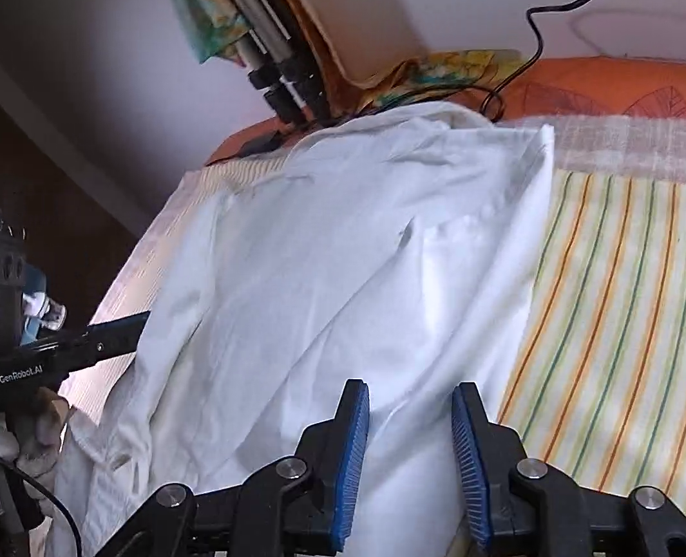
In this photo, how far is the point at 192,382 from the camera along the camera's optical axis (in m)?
0.207

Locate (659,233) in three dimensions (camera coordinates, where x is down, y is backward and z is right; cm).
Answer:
(-1.7, -10.3, 10.7)

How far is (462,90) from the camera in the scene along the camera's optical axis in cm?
23.7

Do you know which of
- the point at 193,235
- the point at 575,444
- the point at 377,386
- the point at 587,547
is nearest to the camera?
the point at 587,547

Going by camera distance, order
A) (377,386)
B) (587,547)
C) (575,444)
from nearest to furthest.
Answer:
(587,547), (575,444), (377,386)

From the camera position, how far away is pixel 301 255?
0.203m

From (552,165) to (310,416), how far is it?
0.136m

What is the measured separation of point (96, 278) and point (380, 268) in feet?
5.527

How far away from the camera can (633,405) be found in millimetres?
82

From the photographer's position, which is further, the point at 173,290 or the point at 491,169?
the point at 173,290

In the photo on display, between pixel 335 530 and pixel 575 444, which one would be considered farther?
pixel 575 444

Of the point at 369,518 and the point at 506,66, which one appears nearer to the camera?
the point at 369,518

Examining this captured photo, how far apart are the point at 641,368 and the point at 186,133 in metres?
0.815

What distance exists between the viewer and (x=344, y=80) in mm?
313

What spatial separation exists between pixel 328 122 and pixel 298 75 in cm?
5.0

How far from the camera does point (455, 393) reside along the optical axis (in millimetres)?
107

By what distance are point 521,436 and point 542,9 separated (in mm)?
252

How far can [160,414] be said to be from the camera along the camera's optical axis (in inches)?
8.18

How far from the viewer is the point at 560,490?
62mm

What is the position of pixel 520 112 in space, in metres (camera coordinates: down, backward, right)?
(-0.095, -0.192, 0.096)

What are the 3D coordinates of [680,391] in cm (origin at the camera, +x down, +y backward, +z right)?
(3.1, -7.5, 9.1)

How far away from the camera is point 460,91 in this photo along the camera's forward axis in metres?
0.238

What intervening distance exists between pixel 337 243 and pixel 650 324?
0.454 feet
